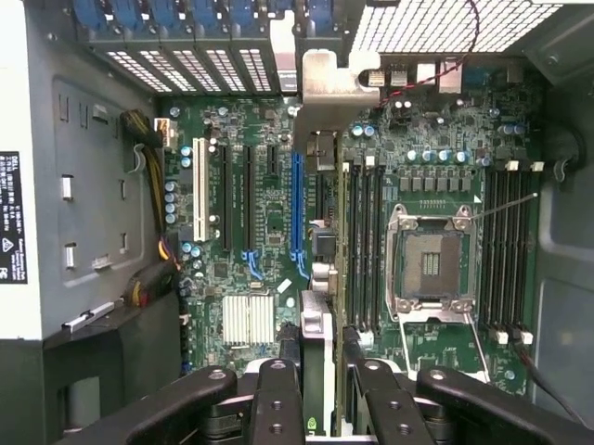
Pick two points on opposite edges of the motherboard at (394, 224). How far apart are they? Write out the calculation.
True span ≈ 31.9 cm
Opposite edges: (166, 210), (536, 233)
Span in pixels = √((536 - 166)² + (233 - 210)²) = 371 px
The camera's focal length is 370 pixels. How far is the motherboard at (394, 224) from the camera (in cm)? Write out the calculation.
Distance from the camera = focal length · true span / span in pixels = 370 · 31.9 / 371 = 31.8 cm
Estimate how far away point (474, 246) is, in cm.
31.5
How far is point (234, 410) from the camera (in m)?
0.094
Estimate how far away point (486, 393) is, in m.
0.091
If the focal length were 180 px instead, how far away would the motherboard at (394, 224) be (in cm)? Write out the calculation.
Distance from the camera = focal length · true span / span in pixels = 180 · 31.9 / 371 = 15.5 cm
